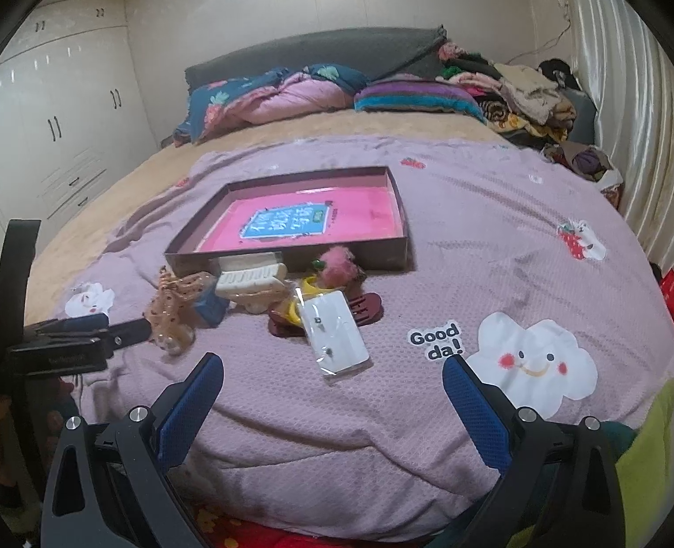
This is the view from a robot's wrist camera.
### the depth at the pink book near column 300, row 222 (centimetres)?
38 centimetres

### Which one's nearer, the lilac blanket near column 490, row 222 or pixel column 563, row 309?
pixel column 563, row 309

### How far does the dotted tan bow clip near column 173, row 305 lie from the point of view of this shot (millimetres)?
241 millimetres

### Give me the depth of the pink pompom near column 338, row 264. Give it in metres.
0.25 metres

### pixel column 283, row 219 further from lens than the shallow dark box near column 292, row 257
yes

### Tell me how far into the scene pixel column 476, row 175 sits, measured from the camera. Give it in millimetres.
450 millimetres

